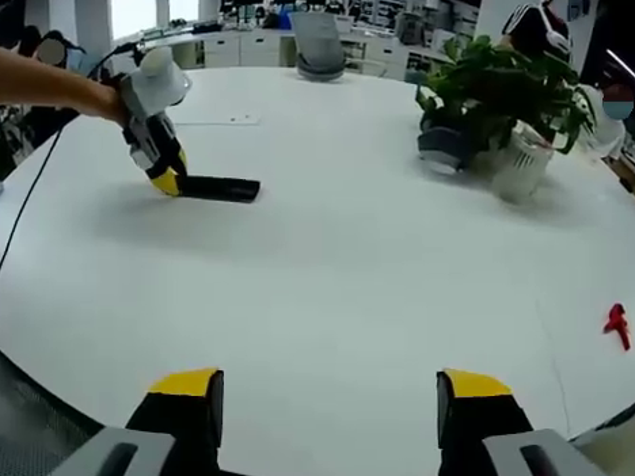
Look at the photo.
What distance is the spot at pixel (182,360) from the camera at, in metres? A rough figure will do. I'd estimate 0.22 metres.
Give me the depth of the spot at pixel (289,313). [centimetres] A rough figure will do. It's roughly 27 centimetres from the lens.
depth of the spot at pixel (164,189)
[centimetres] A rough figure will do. 36 centimetres.
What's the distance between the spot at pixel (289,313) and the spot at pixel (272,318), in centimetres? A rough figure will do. Roughly 2 centimetres.
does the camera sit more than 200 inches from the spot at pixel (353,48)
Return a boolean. false
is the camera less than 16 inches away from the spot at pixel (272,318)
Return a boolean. true
